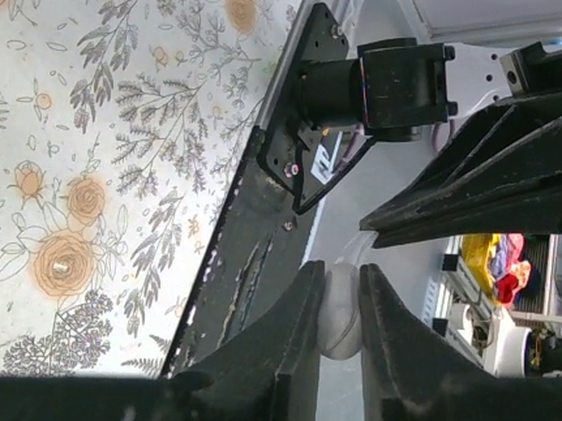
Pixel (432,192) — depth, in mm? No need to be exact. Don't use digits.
Two hundred twelve millimetres
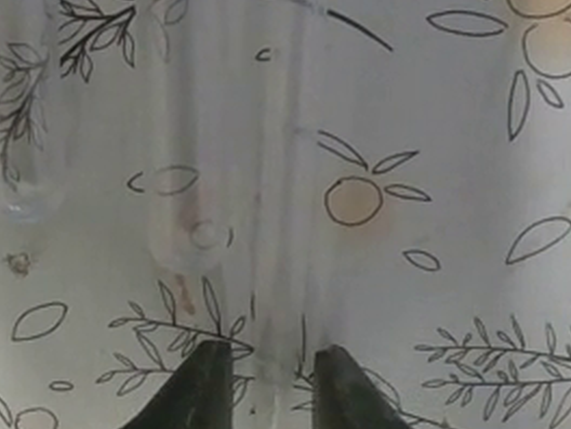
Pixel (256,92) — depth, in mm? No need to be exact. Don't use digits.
One hundred thirty-nine millimetres
